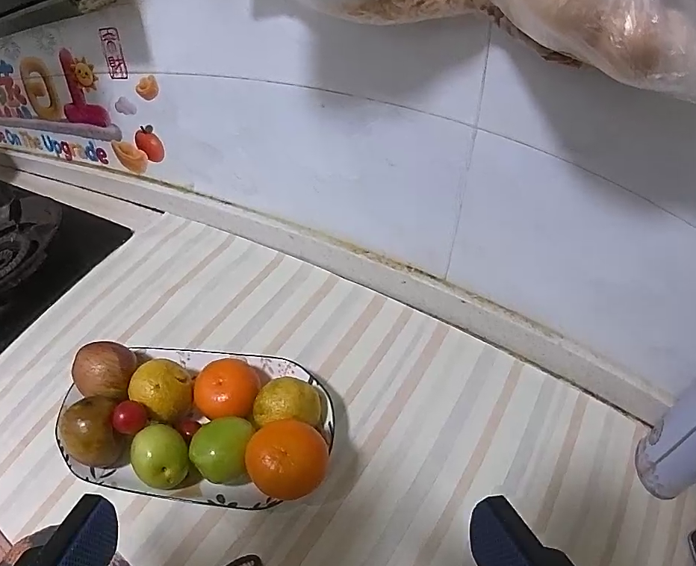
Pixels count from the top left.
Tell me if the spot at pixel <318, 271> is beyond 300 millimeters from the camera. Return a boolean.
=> true
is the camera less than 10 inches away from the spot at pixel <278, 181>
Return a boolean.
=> false
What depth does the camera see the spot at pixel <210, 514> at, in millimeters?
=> 349
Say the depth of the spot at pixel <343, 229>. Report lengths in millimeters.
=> 534
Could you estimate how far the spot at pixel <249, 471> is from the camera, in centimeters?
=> 32.5
